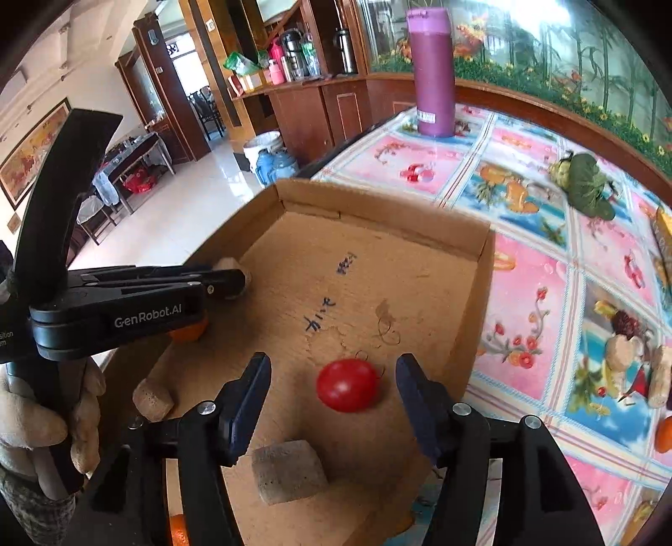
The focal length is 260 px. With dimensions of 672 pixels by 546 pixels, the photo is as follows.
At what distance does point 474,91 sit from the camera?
0.739 meters

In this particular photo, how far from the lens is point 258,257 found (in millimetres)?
225

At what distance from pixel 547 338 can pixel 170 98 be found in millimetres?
3893

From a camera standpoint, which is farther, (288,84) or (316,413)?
(288,84)

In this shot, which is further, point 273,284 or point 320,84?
point 320,84

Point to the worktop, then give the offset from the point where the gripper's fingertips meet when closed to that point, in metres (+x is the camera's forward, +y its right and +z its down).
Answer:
(524, 295), offset (0.026, 0.144, -0.033)

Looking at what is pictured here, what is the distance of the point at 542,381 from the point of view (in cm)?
11.7

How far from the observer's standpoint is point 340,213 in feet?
0.749

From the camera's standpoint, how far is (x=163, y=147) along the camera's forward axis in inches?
101.07

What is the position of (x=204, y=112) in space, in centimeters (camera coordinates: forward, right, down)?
(304.2, -205.6, -284.9)

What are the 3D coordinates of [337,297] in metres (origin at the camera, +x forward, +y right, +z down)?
(0.181, 0.004, 0.006)

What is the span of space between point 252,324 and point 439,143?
0.350 metres

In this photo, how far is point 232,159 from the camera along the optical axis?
249.5 cm

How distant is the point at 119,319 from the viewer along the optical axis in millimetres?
70

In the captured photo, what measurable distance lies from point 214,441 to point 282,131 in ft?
5.849

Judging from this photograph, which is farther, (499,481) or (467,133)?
(467,133)

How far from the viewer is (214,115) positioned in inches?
123.09

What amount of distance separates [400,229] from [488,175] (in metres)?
0.166
